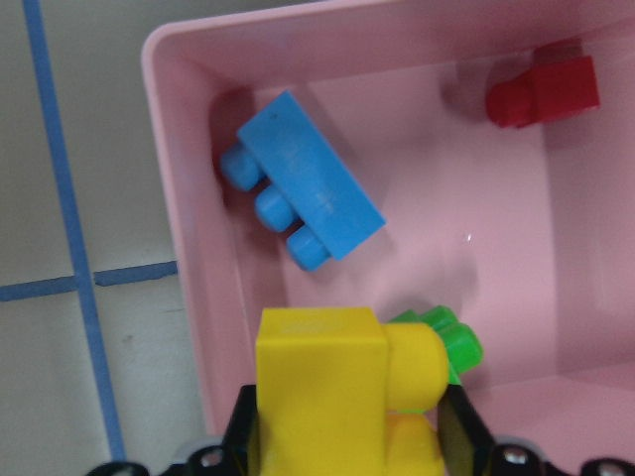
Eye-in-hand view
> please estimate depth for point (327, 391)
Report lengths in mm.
129
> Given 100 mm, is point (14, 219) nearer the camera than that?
no
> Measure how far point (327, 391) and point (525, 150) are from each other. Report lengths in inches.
9.6
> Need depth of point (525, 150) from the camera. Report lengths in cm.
30.6
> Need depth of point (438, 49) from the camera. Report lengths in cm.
26.7
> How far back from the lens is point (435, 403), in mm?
143
